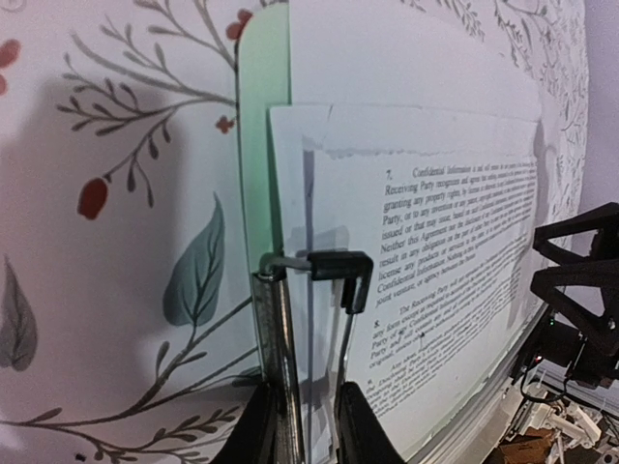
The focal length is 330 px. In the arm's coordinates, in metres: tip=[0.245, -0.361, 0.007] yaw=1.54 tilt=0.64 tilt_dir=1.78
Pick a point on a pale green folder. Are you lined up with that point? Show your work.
Pale green folder: at (265, 43)
Going straight down, the gripper lands at: (301, 390)
Offset right in the image ≈ -0.006 m
Offset up in the image ≈ 0.098 m
Image right, in the arm's axes = (cos(yaw), sin(yaw)) = (cos(1.54), sin(1.54)) = (0.031, 1.000)
Image up, in the arm's axes = (-sin(yaw), cos(yaw)) = (-1.000, 0.031)
Move = offset right · image right + offset up · image up = -0.006 · (0.031, 1.000) + 0.098 · (-1.000, 0.031) = (-0.098, -0.003) m
Goal = tip + move = (0.245, -0.361) + (-0.098, -0.003) = (0.147, -0.364) m
Length of the move = √((-0.098)² + (-0.003)²) = 0.098 m
Lined up (within 0.02 m)? 0.098 ≥ 0.02, so no
